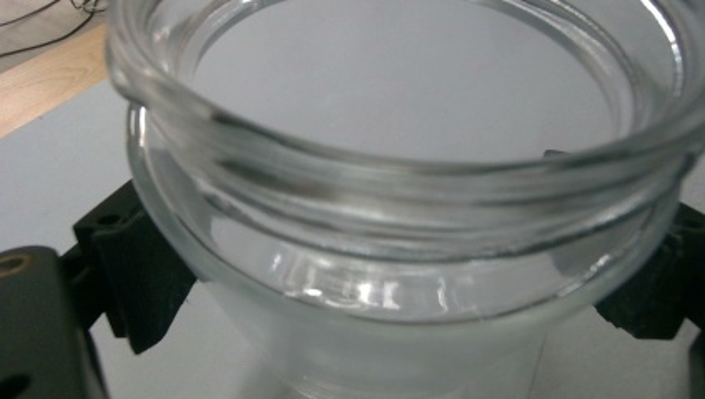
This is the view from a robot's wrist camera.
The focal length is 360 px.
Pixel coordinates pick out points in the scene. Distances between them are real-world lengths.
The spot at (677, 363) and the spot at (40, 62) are 0.43 metres apart.
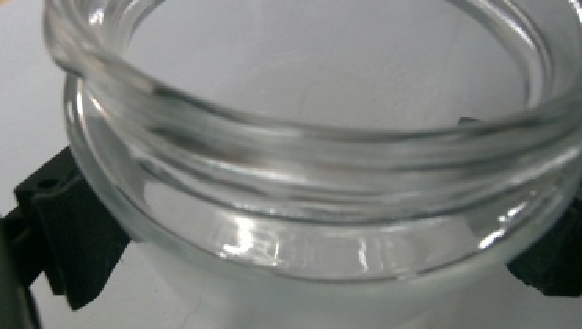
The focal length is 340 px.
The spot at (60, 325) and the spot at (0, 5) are 0.30 metres apart.
